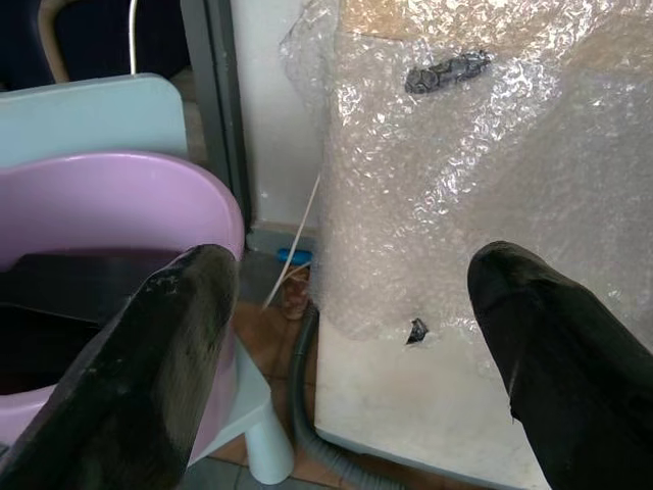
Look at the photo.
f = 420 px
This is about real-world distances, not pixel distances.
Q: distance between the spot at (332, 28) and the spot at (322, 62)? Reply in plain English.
That's roughly 26 millimeters.
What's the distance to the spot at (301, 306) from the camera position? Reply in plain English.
That's 1038 millimeters.
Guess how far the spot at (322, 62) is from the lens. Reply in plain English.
308 millimeters, roughly.
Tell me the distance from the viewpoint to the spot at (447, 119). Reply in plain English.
I'd say 286 millimeters.
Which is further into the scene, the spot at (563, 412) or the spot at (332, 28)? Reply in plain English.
The spot at (332, 28) is further.
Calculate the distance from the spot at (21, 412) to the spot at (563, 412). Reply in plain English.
Straight line: 323 millimeters.
